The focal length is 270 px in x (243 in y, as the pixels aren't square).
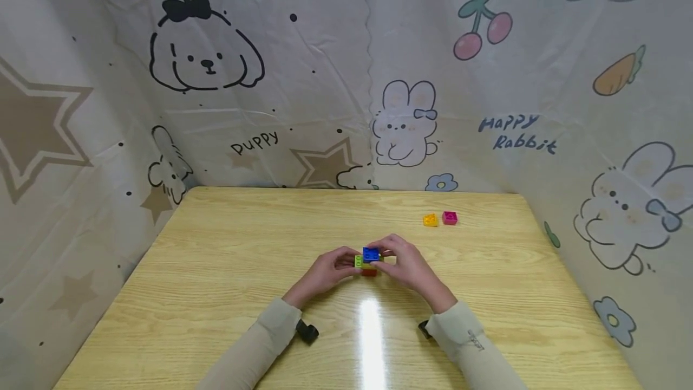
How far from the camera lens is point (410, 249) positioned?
19.50 inches

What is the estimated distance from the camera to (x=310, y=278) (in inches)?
20.06

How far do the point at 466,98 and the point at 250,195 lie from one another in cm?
63.8

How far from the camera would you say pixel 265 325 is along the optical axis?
1.473 feet

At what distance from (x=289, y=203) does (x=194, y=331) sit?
392mm

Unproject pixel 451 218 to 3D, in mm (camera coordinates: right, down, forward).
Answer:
(274, 65, 699)

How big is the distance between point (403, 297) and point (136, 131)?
0.71 metres

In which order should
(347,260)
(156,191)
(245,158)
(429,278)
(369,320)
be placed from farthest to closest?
(245,158)
(156,191)
(347,260)
(369,320)
(429,278)

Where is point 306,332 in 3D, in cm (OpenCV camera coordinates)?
(-7.6, 28.1, 49.2)

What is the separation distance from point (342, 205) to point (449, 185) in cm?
32.0

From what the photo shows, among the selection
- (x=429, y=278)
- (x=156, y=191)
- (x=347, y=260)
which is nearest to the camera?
(x=429, y=278)

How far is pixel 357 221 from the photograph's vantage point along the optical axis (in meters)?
0.72

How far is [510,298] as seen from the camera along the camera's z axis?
0.56 m

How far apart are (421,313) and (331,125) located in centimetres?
50.5

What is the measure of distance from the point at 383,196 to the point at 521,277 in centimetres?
39.6

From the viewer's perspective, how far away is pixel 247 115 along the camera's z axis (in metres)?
0.65

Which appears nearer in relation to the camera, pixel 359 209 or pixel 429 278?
pixel 429 278

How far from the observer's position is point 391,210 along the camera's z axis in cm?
74.7

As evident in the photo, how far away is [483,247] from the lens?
0.65 metres

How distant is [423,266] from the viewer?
19.19 inches

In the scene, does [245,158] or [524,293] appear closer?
[524,293]

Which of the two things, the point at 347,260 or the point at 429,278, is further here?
the point at 347,260

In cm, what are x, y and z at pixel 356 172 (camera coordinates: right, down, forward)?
(2.6, -7.3, 76.6)
